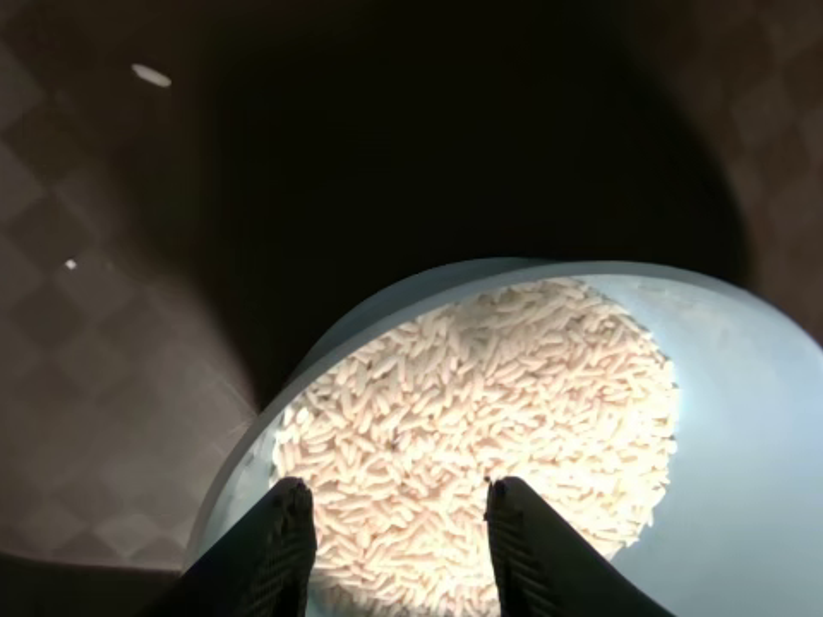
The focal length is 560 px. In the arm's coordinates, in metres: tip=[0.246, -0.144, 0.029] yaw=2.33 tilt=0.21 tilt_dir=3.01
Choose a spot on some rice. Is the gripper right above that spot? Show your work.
Rice: pixel (515, 386)
Spot straight below the gripper: (374, 440)
Error right in the image ~ 0.030 m
Error up in the image ~ 0.010 m
Image right, in the arm's axes = (cos(yaw), sin(yaw)) = (cos(2.33), sin(2.33)) = (-0.688, 0.725)
Image up, in the arm's axes = (-sin(yaw), cos(yaw)) = (-0.725, -0.688)
Move = error right * image right + error up * image up = 0.030 * (-0.688, 0.725) + 0.010 * (-0.725, -0.688) = (-0.028, 0.015) m
Goal = tip + move = (0.246, -0.144) + (-0.028, 0.015) = (0.218, -0.129) m
Distance to move = sqrt((-0.028)**2 + 0.015**2) = 0.032 m
Lined up (within 0.02 m)? 0.032 >= 0.02, so no
